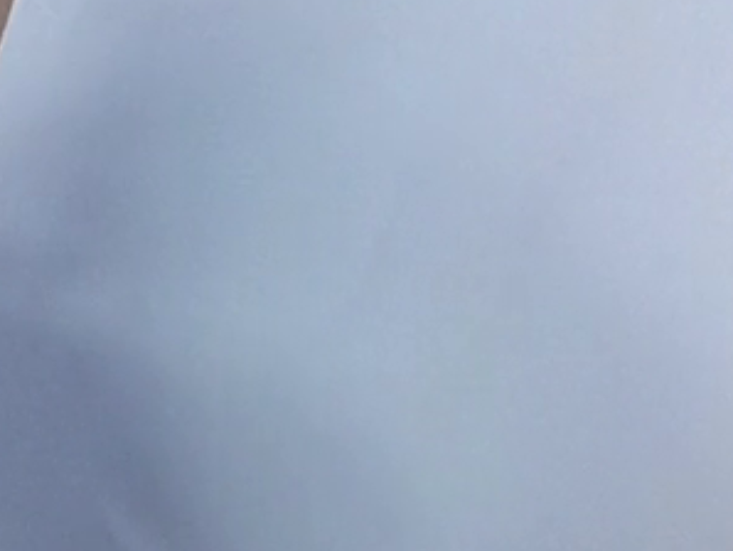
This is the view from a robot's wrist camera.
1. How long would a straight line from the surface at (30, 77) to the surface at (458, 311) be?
18.2 cm
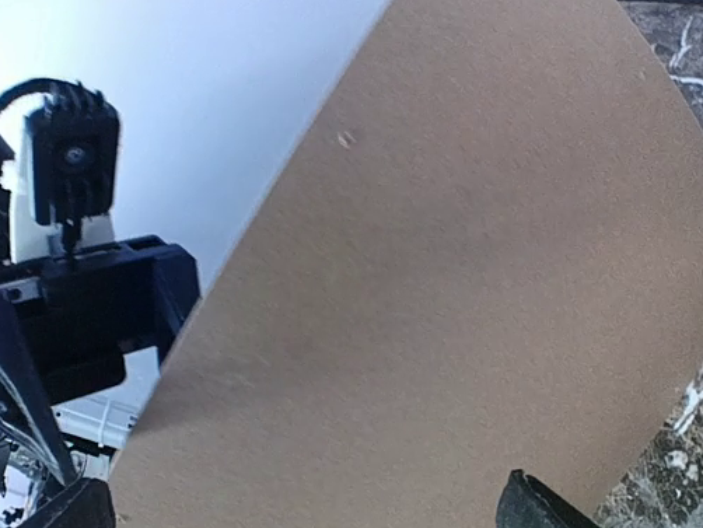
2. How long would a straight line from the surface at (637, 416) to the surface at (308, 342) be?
22.1 cm
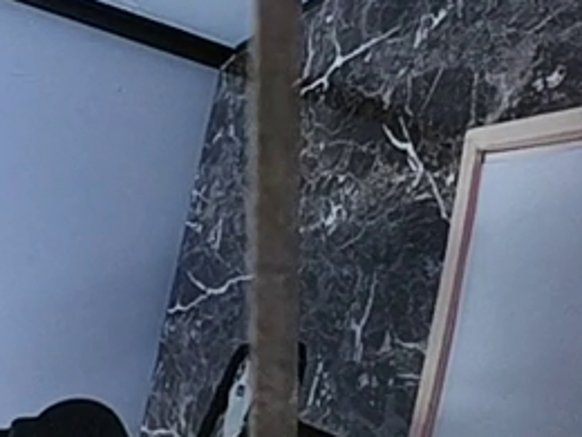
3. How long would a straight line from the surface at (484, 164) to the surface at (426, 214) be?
6.4 cm
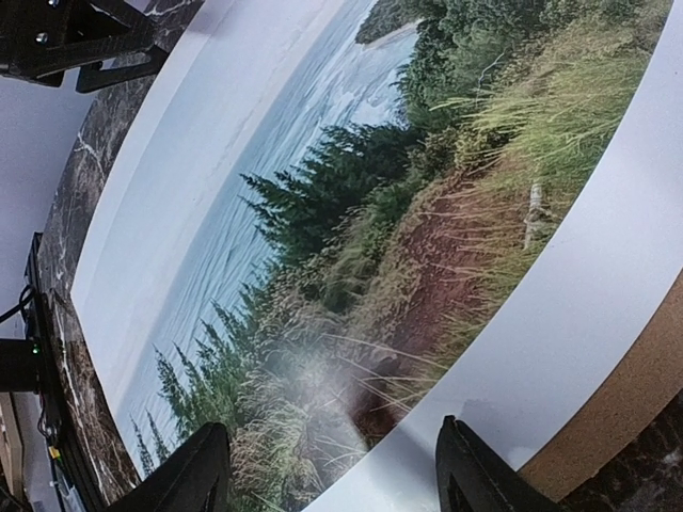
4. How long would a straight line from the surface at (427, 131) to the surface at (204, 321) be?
12.4 cm
